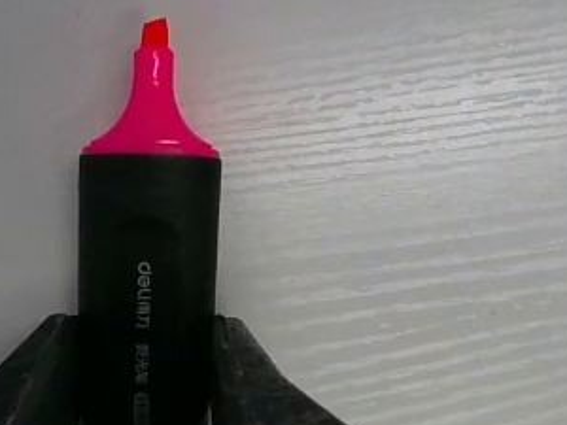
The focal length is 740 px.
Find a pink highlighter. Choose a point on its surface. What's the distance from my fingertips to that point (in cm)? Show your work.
Where the fingertips would meet: pixel (145, 331), depth ≈ 14.9 cm
Pink highlighter: pixel (148, 221), depth ≈ 13.8 cm
Forward = object depth - fingertip depth = 13.8 - 14.9 = -1.1 cm
Right of the fingertips ≈ 0.1 cm
Down from the fingertips ≈ -2.2 cm
Distance = sqrt(forward^2 + right^2 + down^2) = sqrt((-1.1)^2 + 0.1^2 + (-2.2)^2) = 2.5 cm
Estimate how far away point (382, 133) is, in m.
0.152
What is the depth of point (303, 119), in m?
0.152
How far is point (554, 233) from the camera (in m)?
0.151
